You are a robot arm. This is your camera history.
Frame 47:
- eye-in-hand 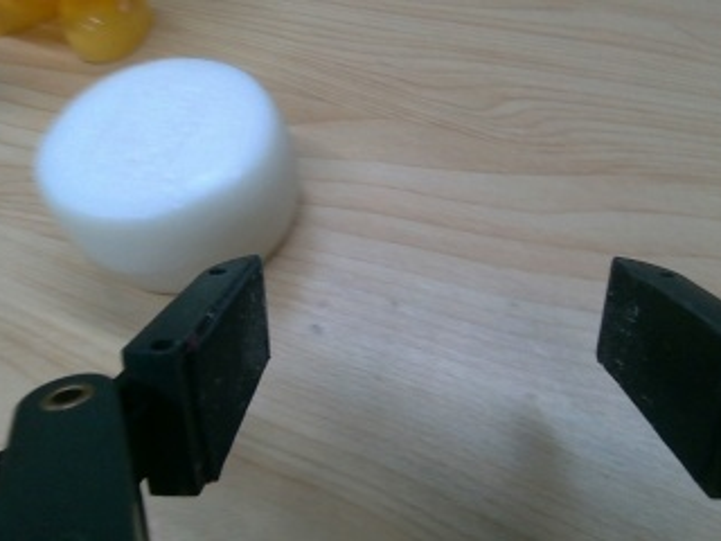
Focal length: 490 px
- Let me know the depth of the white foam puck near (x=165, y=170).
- 0.122 m.
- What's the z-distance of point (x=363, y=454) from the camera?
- 0.118 m.
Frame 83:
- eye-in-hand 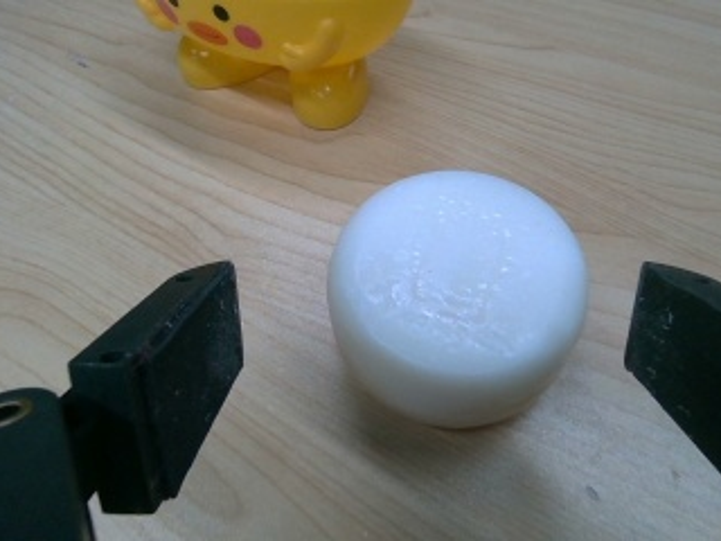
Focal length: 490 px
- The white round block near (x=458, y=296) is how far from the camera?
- 0.112 m.
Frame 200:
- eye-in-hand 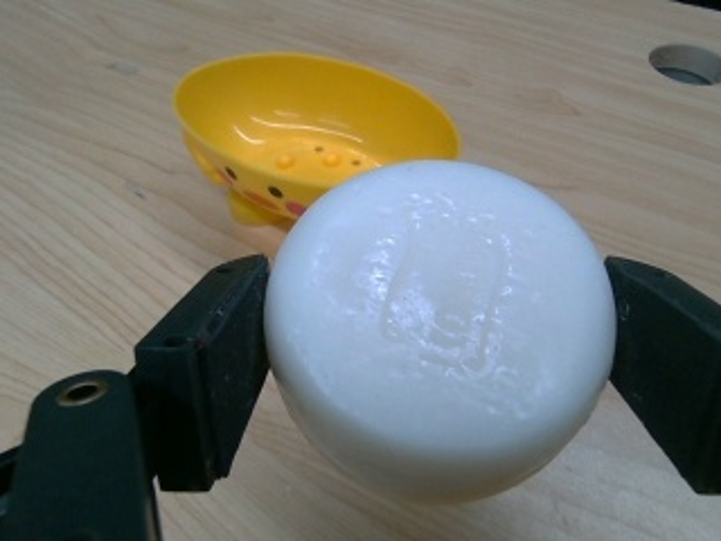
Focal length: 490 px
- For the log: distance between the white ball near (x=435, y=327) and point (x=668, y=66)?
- 0.347 m.
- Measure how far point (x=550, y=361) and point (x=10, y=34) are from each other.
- 0.448 m.
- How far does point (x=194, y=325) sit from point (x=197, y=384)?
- 0.008 m.
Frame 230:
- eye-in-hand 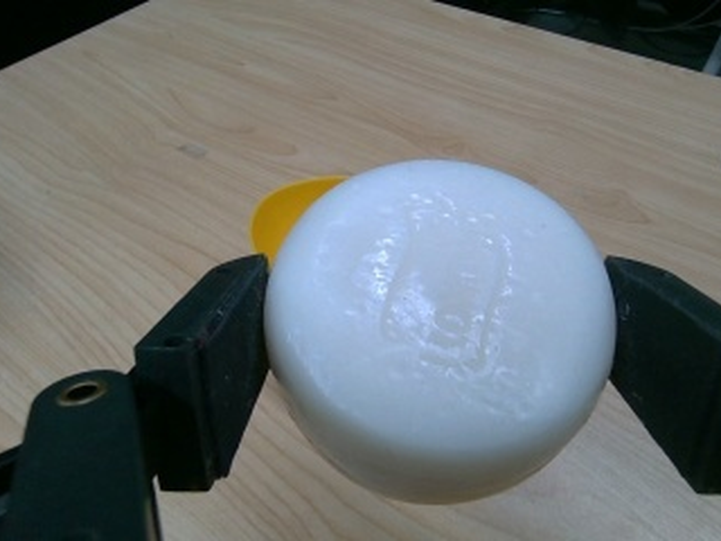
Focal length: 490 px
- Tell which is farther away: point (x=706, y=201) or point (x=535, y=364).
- Point (x=706, y=201).
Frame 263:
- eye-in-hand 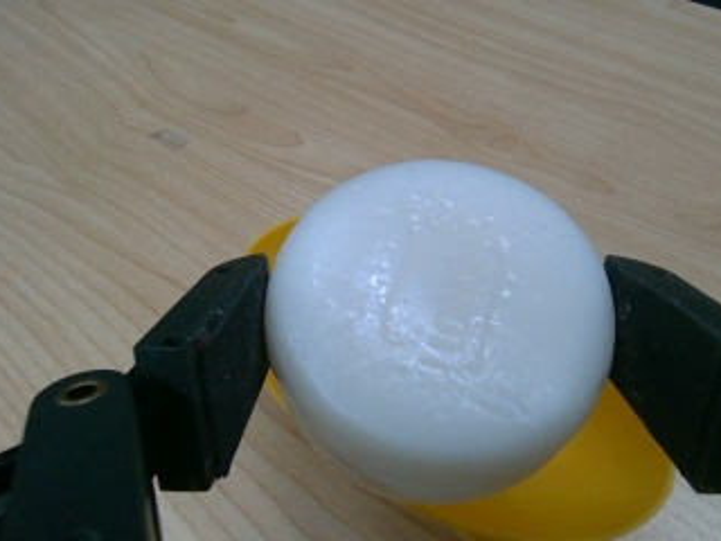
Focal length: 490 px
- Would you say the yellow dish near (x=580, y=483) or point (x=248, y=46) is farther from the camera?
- Point (x=248, y=46).
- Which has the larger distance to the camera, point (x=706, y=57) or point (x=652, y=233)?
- Point (x=706, y=57).
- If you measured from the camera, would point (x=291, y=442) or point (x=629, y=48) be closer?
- Point (x=291, y=442).
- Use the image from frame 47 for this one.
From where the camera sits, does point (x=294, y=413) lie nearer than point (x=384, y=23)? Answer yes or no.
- Yes.
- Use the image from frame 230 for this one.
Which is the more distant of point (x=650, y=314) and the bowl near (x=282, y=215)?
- The bowl near (x=282, y=215).
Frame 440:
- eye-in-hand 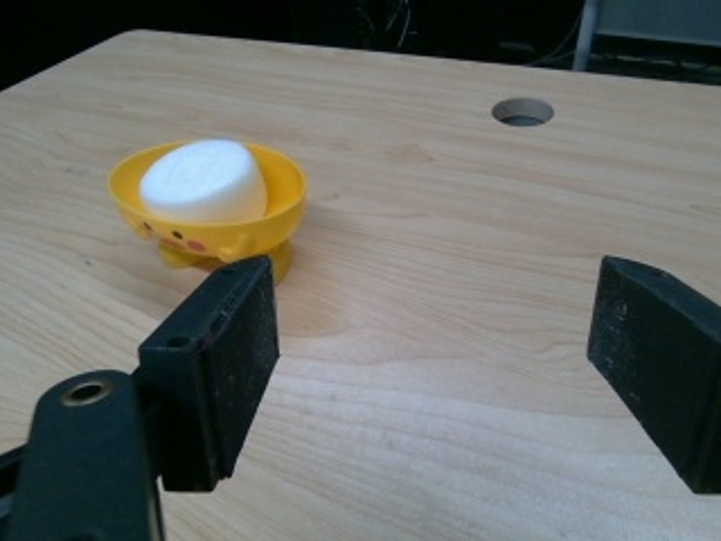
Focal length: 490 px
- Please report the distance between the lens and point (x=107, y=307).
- 0.295 m.
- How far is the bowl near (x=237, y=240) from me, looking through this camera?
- 0.253 m.
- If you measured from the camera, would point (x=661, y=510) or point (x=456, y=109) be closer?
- Point (x=661, y=510).
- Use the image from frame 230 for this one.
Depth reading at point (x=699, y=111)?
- 0.321 m.
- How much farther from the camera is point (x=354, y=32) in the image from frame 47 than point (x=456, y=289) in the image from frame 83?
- 0.098 m.
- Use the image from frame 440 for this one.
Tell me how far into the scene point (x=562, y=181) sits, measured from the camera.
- 0.324 m.
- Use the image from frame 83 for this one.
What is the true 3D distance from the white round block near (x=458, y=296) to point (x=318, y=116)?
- 0.116 m.
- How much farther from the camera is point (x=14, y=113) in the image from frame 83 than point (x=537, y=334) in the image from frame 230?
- 0.143 m.
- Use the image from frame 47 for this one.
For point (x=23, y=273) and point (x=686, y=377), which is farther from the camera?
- Point (x=23, y=273).
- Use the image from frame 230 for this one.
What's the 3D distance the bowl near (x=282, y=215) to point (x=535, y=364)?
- 0.167 m.
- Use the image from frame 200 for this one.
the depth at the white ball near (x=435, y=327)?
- 0.075 m.
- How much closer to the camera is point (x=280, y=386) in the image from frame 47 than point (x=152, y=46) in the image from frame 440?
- 0.478 m.
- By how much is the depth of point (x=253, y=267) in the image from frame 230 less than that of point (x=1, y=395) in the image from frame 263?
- 0.109 m.
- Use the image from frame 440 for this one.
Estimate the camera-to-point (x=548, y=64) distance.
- 1.753 m.
